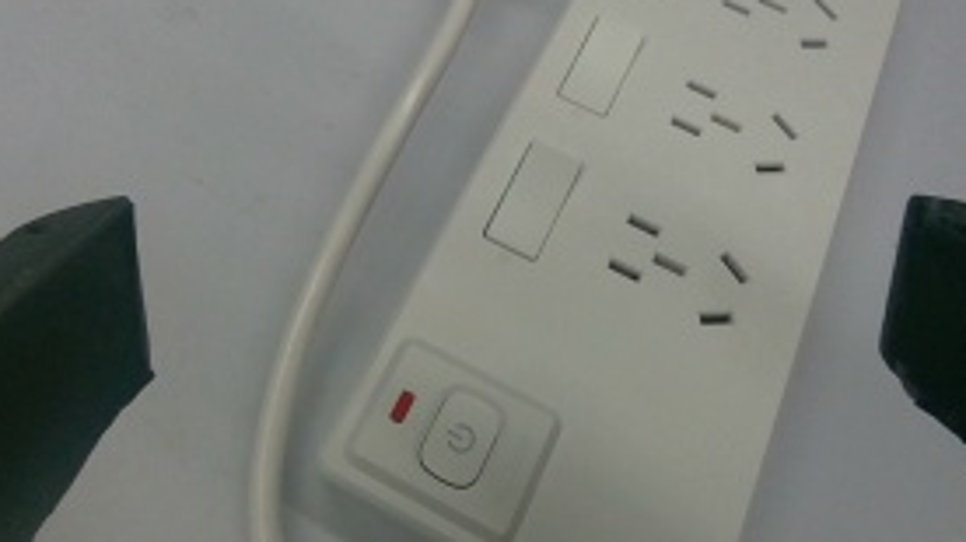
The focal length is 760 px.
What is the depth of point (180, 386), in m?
0.182
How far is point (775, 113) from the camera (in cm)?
19.8
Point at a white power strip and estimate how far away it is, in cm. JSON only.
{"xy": [558, 424], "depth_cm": 16.0}
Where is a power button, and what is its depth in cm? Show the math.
Pixel: (470, 417)
Edge pixels: (441, 480), (482, 398)
Apparent size = sqrt((482 - 441)^2 + (480 - 398)^2) = 92 px
True size ≈ 1.8 cm
Distance from the camera = focal length * true size / apparent size = 760 * 1.8 / 92 = 14.9 cm
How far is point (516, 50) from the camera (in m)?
0.232
